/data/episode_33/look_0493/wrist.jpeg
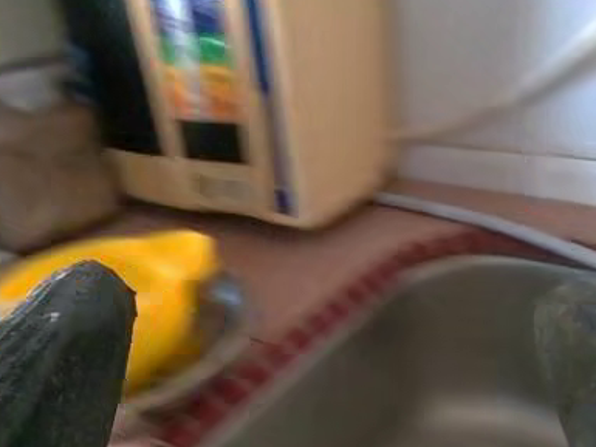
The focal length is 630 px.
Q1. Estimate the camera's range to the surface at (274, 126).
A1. 17.0 inches

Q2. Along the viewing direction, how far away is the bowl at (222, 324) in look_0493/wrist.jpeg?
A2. 13.5 inches

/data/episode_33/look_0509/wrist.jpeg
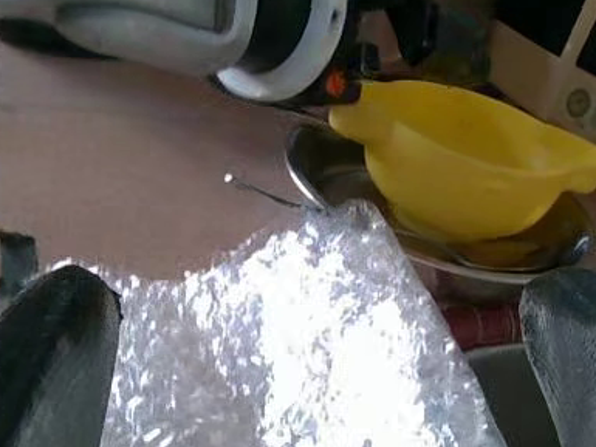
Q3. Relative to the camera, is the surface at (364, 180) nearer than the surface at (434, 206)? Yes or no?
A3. no

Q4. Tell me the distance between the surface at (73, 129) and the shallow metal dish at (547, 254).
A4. 10.2 inches

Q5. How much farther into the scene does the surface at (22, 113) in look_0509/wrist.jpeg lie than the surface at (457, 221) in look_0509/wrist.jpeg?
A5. 2.6 inches

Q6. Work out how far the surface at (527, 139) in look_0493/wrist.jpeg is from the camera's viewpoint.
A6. 19.4 inches

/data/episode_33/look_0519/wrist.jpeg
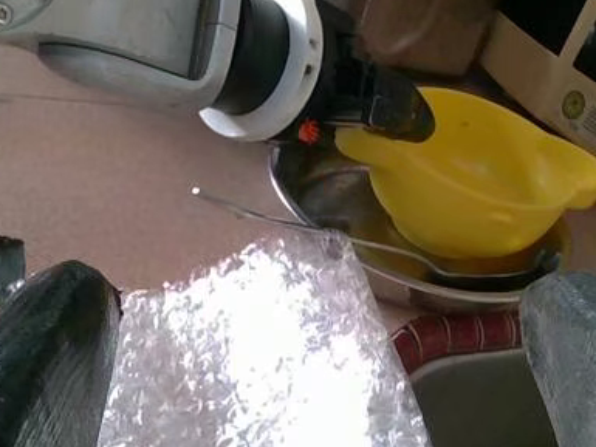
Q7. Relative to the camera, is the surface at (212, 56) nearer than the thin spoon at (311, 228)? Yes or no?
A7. yes

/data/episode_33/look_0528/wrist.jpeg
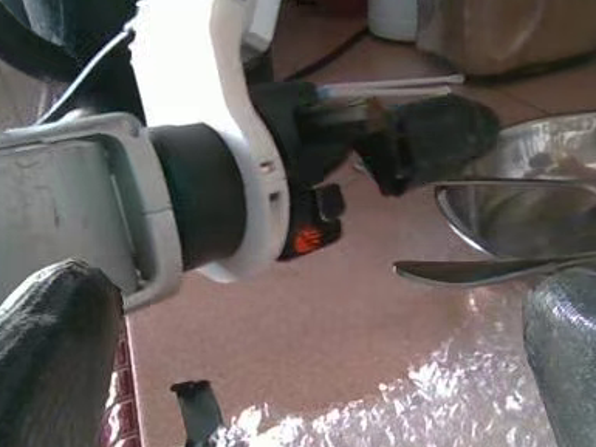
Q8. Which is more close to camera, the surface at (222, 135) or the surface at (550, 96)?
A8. the surface at (222, 135)

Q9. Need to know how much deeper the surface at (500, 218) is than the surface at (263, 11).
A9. 3.2 inches

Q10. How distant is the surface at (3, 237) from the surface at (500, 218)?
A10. 8.5 inches

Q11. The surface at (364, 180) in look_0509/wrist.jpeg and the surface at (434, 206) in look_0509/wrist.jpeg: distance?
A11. 2.7 inches

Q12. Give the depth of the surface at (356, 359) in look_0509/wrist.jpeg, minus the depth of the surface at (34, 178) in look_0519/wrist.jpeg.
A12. -4.8 inches

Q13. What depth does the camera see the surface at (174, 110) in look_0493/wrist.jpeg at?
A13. 18.9 inches

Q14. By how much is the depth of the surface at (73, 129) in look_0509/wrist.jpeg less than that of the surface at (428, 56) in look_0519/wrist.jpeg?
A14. 6.1 inches

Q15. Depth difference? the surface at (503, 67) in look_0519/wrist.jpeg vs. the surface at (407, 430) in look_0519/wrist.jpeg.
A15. 12.3 inches

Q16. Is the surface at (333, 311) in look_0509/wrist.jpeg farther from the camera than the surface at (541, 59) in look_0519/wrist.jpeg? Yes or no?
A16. no

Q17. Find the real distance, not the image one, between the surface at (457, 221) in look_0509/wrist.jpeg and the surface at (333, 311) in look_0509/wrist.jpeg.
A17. 4.2 inches

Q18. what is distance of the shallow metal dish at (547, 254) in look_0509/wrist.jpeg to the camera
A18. 11.8 inches

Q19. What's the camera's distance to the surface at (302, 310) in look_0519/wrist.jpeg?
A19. 9.1 inches

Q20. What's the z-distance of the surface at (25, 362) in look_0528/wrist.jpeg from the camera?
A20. 2.7 inches

